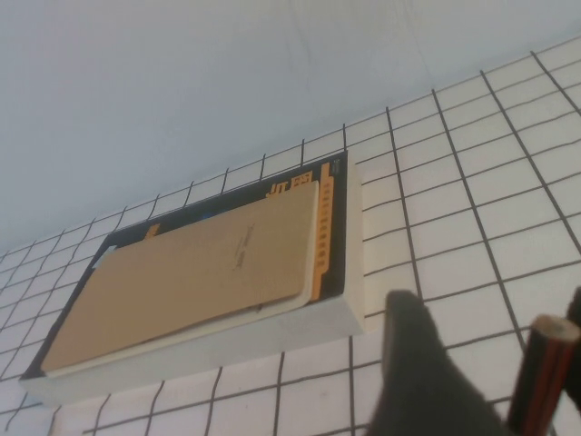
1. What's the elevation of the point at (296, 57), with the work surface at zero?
approximately 8.7 cm
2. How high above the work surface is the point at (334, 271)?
approximately 3.4 cm
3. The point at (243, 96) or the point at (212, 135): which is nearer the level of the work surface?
the point at (212, 135)
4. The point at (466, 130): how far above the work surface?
approximately 0.0 cm
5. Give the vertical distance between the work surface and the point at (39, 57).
approximately 19.5 cm
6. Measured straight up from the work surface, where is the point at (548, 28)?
approximately 1.5 cm
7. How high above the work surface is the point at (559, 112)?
approximately 0.0 cm
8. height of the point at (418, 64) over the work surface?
approximately 3.0 cm
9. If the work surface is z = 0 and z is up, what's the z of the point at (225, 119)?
approximately 5.6 cm
